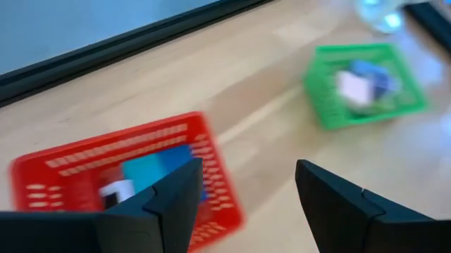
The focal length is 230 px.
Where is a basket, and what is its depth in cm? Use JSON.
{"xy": [334, 56], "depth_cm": 31.6}
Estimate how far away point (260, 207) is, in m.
0.260
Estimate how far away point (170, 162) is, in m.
0.234
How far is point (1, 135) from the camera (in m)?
0.219
